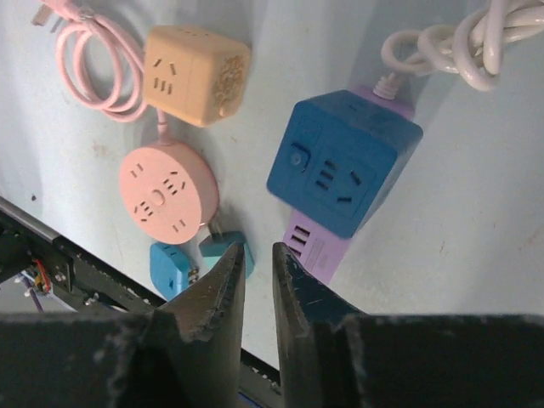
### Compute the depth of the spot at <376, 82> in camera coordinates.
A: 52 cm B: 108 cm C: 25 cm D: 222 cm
C

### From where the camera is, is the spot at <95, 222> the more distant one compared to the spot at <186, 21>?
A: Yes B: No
A

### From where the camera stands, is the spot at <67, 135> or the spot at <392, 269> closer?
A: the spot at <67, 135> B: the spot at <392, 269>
B

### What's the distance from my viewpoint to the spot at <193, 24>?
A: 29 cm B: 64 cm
A

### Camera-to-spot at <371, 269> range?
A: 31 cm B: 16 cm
A

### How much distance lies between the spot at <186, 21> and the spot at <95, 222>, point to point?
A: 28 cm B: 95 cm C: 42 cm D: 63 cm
A

